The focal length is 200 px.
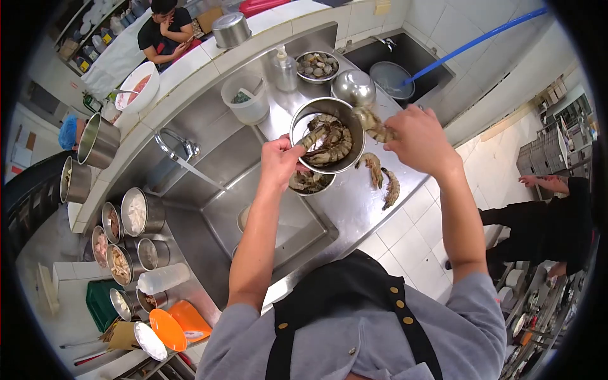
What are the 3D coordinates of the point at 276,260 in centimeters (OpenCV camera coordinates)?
(-13.9, 36.6, 89.5)

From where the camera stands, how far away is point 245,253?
1.093ft

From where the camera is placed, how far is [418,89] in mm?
938

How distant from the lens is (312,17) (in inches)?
20.98

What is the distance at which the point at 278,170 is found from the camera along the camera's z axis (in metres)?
0.326

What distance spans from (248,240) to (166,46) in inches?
63.71

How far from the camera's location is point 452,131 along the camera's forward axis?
907 mm

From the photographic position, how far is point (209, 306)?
53.3cm

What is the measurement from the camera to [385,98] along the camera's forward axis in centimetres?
67.8

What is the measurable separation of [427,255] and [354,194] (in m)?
1.304

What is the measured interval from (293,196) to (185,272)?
0.644 meters

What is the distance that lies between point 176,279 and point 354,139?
26.35 inches

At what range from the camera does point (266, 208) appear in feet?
1.075

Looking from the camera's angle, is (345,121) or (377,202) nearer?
(345,121)

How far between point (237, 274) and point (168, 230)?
0.469 metres

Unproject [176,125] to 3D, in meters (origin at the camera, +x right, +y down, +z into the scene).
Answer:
(-0.489, -0.225, 0.601)

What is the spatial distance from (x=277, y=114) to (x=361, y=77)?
0.336 m

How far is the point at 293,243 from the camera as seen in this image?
3.007 feet

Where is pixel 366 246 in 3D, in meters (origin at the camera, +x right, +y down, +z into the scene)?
(0.444, 0.447, 1.325)
